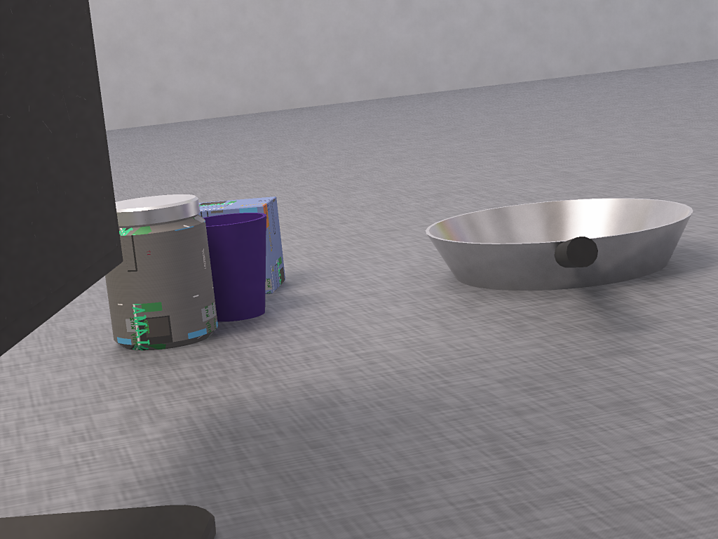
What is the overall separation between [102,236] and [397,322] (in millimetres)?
340

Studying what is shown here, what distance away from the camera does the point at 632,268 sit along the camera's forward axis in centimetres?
114.5

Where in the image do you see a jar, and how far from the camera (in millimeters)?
(161, 275), 1054 millimeters

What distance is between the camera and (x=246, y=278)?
1.141 metres

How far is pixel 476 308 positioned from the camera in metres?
1.103

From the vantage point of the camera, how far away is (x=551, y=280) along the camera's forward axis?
113.8cm

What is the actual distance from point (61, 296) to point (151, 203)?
1.210ft

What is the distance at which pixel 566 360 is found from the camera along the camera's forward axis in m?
0.914

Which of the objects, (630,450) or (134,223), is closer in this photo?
(630,450)

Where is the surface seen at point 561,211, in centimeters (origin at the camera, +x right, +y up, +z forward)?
(20.0, 5.7, 133.7)

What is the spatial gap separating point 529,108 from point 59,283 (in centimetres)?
260.5

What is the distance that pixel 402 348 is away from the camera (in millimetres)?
994

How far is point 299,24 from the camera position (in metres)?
4.171

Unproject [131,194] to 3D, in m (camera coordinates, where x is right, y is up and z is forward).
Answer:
(-0.373, 0.122, 2.216)

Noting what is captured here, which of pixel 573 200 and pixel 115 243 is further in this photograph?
pixel 573 200

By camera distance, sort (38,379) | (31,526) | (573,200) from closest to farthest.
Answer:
(31,526) < (38,379) < (573,200)

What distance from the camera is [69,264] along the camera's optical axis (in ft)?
2.388

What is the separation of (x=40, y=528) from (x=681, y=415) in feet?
1.178
